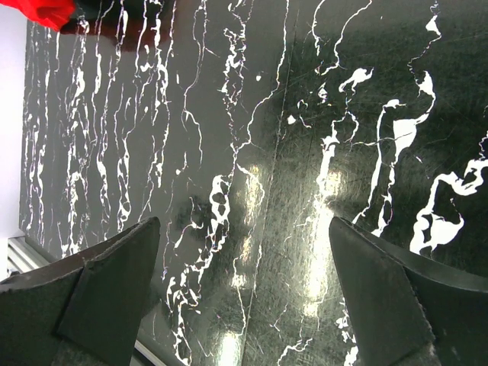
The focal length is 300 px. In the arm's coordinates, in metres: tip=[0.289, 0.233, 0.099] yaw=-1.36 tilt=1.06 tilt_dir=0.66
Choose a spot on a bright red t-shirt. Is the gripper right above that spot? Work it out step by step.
Bright red t-shirt: at (49, 13)
Going straight down, the gripper lands at: (317, 215)
Error right in the image ≈ -0.328 m
Error up in the image ≈ 0.249 m
Image right, in the arm's axes = (cos(yaw), sin(yaw)) = (cos(-1.36), sin(-1.36)) = (0.209, -0.978)
Image up, in the arm's axes = (-sin(yaw), cos(yaw)) = (0.978, 0.209)
Move = error right * image right + error up * image up = -0.328 * (0.209, -0.978) + 0.249 * (0.978, 0.209) = (0.175, 0.373) m
New position = tip + move = (0.289, 0.233) + (0.175, 0.373) = (0.464, 0.606) m
Distance to move = sqrt(0.175^2 + 0.373^2) = 0.412 m
Lined up (within 0.02 m)? 0.412 >= 0.02, so no
